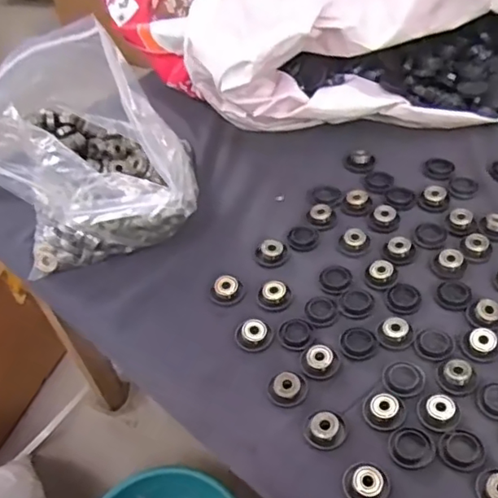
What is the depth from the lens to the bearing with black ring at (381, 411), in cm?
45.2
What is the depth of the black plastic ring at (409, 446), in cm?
43.4
